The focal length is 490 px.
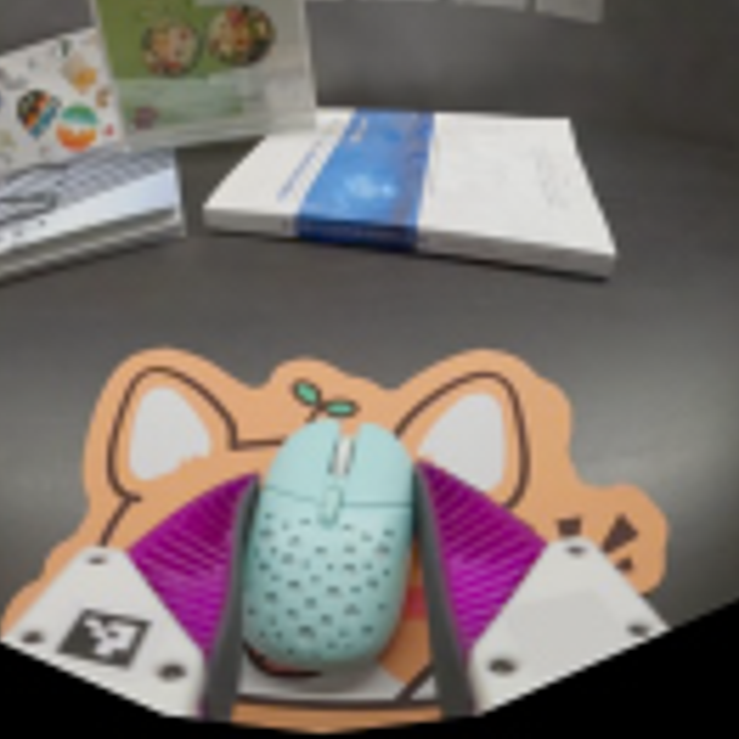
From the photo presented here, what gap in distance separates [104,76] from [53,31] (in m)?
0.133

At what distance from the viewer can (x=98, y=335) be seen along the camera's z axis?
10.63 inches

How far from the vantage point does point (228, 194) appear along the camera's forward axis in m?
0.347

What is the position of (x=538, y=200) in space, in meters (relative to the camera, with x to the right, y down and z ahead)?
(0.133, -0.125, 0.349)

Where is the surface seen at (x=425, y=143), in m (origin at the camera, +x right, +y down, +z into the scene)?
(0.055, -0.201, 0.412)

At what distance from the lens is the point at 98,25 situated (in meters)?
0.342

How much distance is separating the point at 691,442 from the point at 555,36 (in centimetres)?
48.0

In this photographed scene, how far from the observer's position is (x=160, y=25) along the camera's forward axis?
0.353m

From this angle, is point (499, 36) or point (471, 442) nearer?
point (471, 442)

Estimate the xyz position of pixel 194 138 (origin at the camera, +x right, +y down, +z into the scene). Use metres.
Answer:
(-0.178, -0.233, 0.443)

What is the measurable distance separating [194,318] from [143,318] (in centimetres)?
3.4

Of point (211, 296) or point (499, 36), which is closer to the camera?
point (211, 296)

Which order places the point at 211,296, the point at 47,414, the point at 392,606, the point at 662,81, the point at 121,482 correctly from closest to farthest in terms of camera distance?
the point at 392,606, the point at 121,482, the point at 47,414, the point at 211,296, the point at 662,81

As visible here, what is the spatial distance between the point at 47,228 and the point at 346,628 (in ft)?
1.250

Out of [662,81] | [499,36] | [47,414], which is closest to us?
[47,414]

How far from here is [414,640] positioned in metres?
0.162

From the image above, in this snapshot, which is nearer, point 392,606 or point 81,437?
point 392,606

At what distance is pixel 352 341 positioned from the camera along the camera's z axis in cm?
27.7

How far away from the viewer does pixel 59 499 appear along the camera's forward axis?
194 mm

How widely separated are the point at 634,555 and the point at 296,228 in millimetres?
293

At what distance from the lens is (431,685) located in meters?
0.149

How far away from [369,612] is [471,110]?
547 millimetres

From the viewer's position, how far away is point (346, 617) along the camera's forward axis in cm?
14.0
